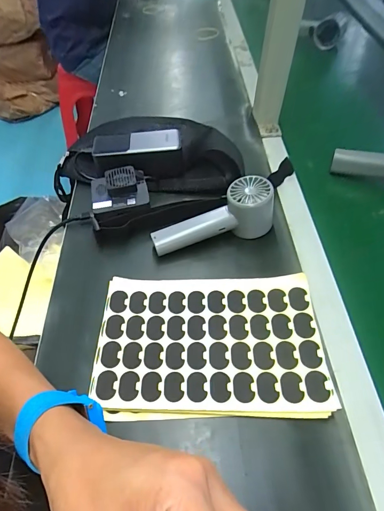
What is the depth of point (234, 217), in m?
0.407
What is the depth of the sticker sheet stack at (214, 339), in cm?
35.0
